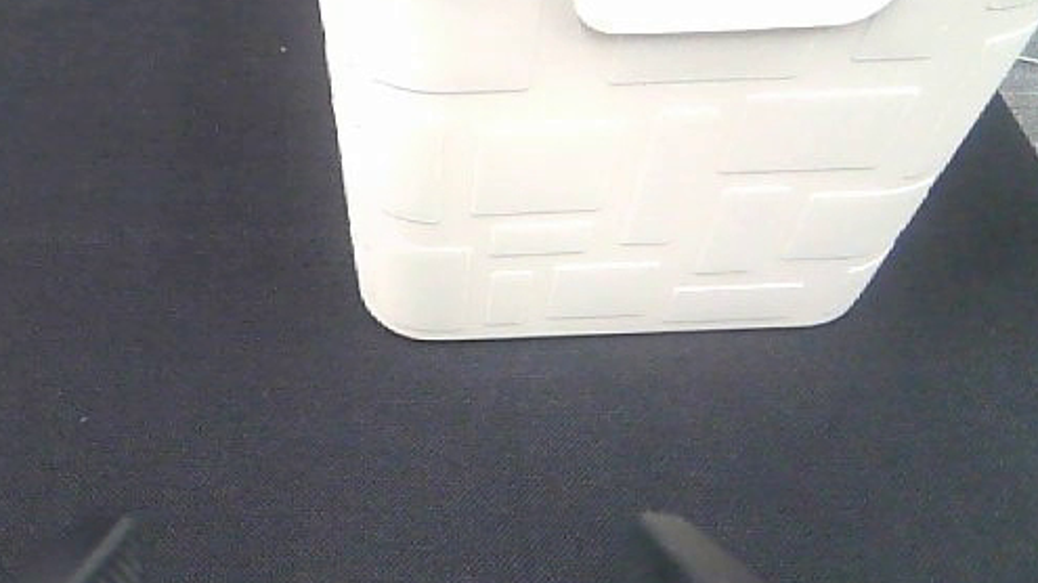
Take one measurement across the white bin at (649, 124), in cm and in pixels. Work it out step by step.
Physical size ≈ 21.2 cm
Edge pixels: (332, 96), (992, 96)
Apparent size = 992 - 332 = 660 px
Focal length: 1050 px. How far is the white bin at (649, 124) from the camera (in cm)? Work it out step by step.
Depth = focal length * physical size / apparent size = 1050 * 21.2 / 660 = 33.7 cm
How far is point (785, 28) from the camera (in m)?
0.31
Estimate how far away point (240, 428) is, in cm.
42.5
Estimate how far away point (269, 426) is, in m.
0.43
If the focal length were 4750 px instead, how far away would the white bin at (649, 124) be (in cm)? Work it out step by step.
Depth = focal length * physical size / apparent size = 4750 * 21.2 / 660 = 152.6 cm
